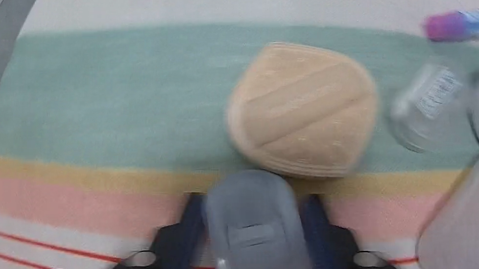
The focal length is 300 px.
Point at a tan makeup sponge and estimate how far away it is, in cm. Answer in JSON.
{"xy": [303, 112], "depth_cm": 12.5}
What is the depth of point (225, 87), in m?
0.148
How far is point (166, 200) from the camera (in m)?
0.128
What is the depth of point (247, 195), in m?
0.115
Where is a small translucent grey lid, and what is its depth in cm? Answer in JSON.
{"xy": [254, 241], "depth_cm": 10.7}
